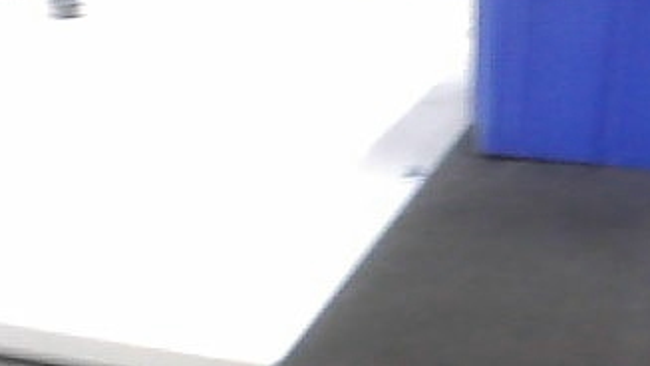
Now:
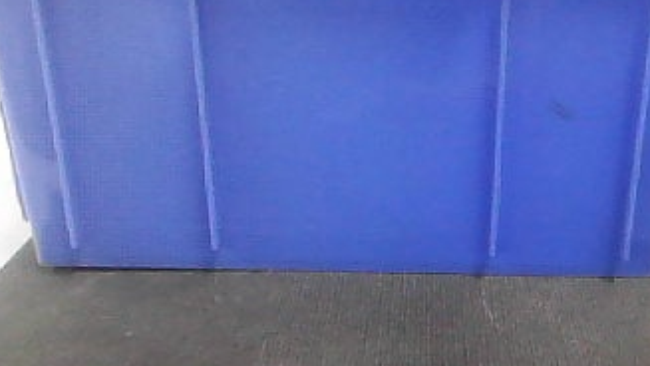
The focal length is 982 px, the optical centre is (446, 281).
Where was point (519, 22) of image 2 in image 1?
out of view
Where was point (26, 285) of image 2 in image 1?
[477, 162]
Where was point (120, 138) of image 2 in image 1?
[557, 61]
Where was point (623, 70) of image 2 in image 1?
out of view
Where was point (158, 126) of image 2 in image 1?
[585, 54]
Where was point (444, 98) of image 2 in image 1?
out of view
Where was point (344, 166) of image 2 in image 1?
out of view
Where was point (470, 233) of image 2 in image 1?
out of view
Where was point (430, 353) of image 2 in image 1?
out of view
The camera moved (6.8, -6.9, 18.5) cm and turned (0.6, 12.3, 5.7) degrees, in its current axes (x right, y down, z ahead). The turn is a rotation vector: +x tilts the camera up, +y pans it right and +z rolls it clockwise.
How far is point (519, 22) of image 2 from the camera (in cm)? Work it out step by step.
Match in image 1: out of view, so can't triangulate
Depth by eye ~ 43.4 cm
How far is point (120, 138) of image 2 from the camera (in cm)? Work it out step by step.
Match in image 1: (557, 61)
Lens distortion: small
With the camera's turn undone = (557, 61) rotated by (-0.6, -12.3, -5.7) degrees = (324, 72)
Shift in x = 324 - 120 = 204 px
Pixels from centre = 324 - 446 = -122 px
Depth = (focal length * move right - pixels from centre * move ahead) / shift = (982 * 6.8 - (-122) * 18.5) / 204 = (6677.6 - (-2257)) / 204 = 8934.6 / 204 = 43.8 cm
